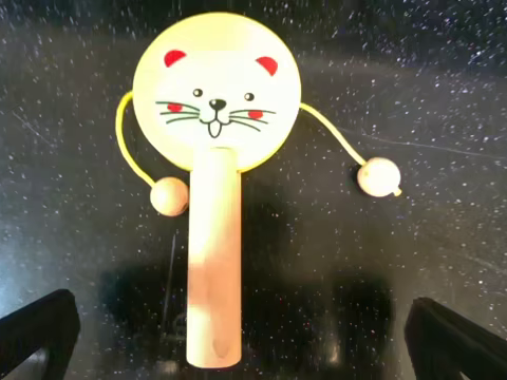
Input: For the gripper to line up with the straight handle seen at column 213, row 263, what vertical move in the end effector's frame is needed?
Output: up: 15 millimetres
Input: my fingertips and the wooden rattle drum seen at column 218, row 95: how far apart?
A: 64 millimetres
B: 39 millimetres
Output: A
Input: what is distance of the straight handle seen at column 213, row 263 to the camera
A: 44 millimetres
B: 95 millimetres
Output: B
